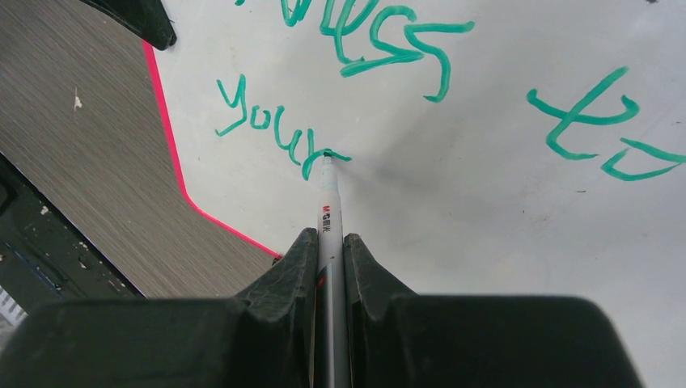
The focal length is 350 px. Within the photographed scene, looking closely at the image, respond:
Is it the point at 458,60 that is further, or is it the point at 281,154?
the point at 281,154

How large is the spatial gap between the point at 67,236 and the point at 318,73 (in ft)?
1.154

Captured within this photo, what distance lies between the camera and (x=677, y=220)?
0.124 m

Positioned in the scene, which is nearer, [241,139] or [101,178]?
[241,139]

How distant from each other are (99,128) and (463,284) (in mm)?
360

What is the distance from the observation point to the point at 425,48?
0.124m

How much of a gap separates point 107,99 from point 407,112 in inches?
12.88

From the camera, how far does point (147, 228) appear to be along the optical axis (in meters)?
0.344

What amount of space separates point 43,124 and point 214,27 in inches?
12.24

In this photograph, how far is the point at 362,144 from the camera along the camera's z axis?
0.547 feet

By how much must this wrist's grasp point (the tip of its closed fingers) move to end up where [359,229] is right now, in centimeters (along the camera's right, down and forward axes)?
(1.6, 0.1, 6.6)

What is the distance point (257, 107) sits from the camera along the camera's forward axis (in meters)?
0.182

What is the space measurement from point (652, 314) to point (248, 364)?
0.195m

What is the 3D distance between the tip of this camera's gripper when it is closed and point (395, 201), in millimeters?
50

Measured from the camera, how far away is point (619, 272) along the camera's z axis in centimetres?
15.1

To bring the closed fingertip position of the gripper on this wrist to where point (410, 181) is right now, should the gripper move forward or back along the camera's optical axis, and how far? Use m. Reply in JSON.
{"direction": "forward", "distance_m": 0.020}

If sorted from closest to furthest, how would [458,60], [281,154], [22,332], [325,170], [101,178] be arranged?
1. [22,332]
2. [458,60]
3. [325,170]
4. [281,154]
5. [101,178]

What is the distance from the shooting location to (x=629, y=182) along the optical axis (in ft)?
0.400

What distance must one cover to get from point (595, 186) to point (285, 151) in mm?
145

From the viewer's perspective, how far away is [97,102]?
34.1 centimetres

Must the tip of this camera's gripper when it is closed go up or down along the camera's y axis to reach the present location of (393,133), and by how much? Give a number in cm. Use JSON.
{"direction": "up", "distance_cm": 4.7}

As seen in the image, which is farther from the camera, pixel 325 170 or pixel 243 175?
pixel 243 175

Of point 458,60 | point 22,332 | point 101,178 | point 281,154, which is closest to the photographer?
point 22,332

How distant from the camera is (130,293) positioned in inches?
13.84

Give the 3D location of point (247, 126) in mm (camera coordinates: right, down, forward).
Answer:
(-52, -41, 197)

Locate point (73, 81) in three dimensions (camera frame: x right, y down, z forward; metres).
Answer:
(-0.263, -0.116, 0.343)

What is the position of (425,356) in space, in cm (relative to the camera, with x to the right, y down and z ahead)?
(0.8, 1.4, 3.2)
